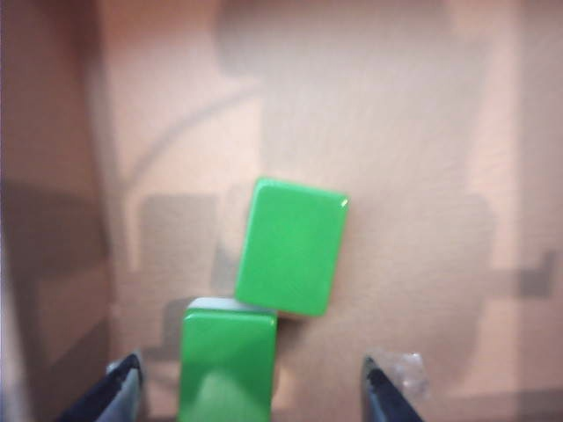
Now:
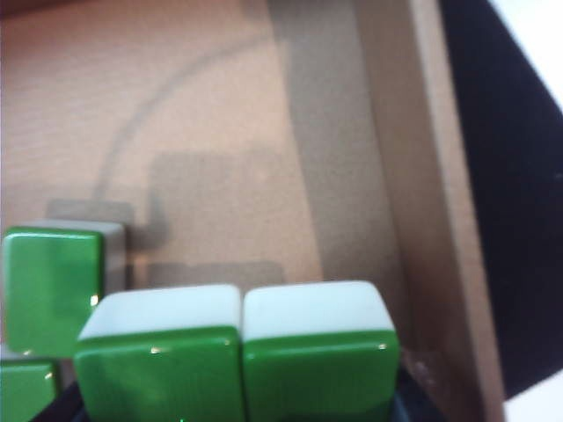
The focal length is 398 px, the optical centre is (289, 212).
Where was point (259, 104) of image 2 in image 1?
[486, 98]
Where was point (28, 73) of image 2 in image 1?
[273, 41]
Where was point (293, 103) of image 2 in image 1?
[516, 101]
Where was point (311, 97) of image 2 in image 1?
[534, 98]
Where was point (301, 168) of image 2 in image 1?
[516, 162]
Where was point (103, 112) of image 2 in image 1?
[339, 87]
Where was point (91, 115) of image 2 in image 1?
[326, 88]
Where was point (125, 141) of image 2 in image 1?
[354, 117]
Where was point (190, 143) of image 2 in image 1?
[416, 126]
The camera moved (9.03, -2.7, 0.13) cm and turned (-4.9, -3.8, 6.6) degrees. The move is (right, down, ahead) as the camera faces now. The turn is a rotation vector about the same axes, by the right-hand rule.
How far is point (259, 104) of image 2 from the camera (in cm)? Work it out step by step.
In image 1: (486, 98)
Lens distortion: small
Without the rotation = (486, 98) rotated by (4.9, 3.8, -6.6) degrees = (509, 30)
Parallax in x = 509 - 259 = 250 px
Pixels from centre = 509 - 289 = 220 px
Depth = (focal length · move right - pixels from centre · move ahead) / parallax = (398 · 9.03 - 220 · 0.13) / 250 = (3593.94 - 28.6) / 250 = 3565.34 / 250 = 14.3 cm
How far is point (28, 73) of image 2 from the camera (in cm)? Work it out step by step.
In image 1: (273, 41)
Lens distortion: small
Without the rotation = (273, 41) rotated by (4.9, 3.8, -6.6) degrees = (277, 1)
Parallax in x = 277 - 28 = 249 px
Pixels from centre = 277 - 289 = -12 px
Depth = (focal length · move right - pixels from centre · move ahead) / parallax = (398 · 9.03 - (-12) · 0.13) / 249 = (3593.94 - (-1.56)) / 249 = 3595.5 / 249 = 14.4 cm
